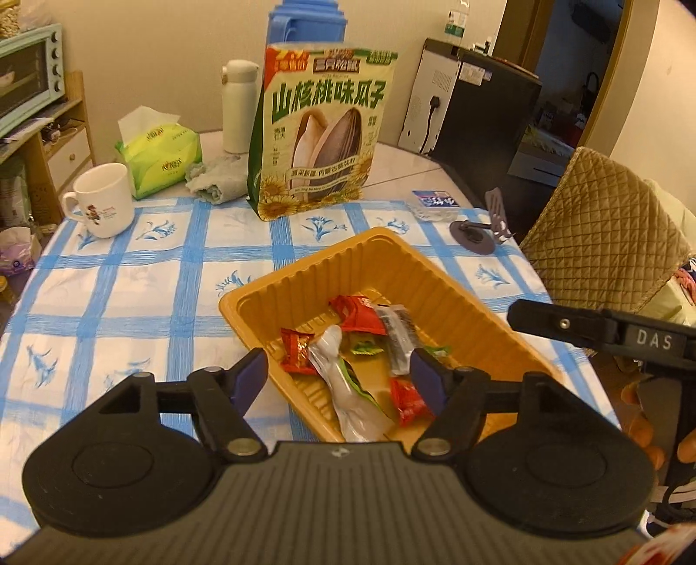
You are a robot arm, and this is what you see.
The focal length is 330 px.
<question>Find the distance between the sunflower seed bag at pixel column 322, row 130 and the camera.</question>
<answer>roughly 39.9 centimetres</answer>
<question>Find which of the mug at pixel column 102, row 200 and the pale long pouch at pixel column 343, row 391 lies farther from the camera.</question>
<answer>the mug</answer>
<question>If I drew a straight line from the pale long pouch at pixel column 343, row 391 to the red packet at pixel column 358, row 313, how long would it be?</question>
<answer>roughly 8.2 centimetres</answer>
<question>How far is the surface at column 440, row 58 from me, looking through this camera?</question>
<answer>roughly 78.6 centimetres</answer>
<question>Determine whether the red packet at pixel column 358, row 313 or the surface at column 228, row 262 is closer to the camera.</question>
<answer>the red packet at pixel column 358, row 313</answer>
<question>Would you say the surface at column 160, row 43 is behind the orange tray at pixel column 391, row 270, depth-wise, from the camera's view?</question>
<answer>yes</answer>
